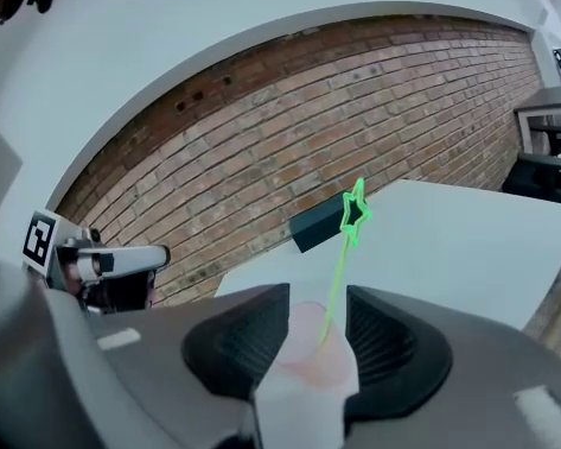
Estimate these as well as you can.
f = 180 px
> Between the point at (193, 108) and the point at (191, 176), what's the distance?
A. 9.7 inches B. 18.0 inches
A
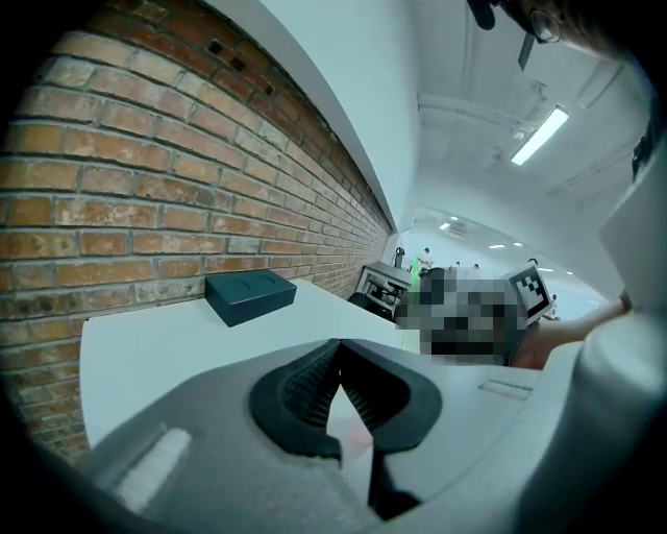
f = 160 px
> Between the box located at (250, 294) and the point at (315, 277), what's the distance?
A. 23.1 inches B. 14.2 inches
A
